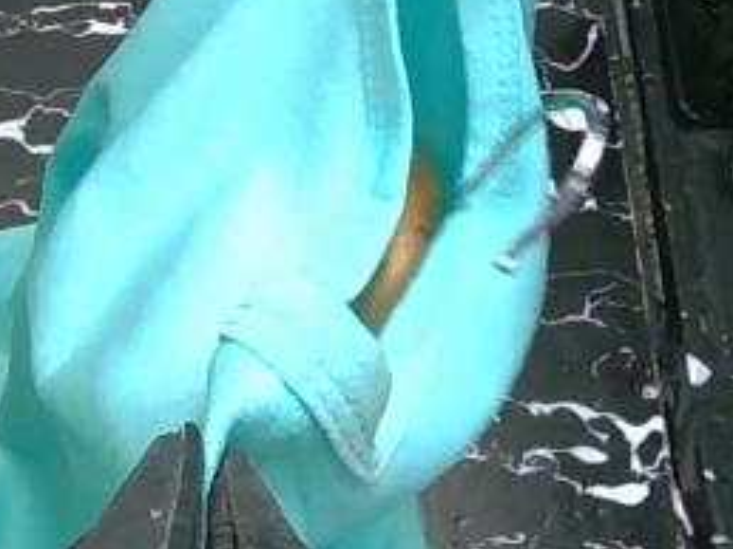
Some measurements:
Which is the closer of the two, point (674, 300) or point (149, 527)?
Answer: point (149, 527)
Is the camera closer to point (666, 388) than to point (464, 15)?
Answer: Nope.
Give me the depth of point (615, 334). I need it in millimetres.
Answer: 480
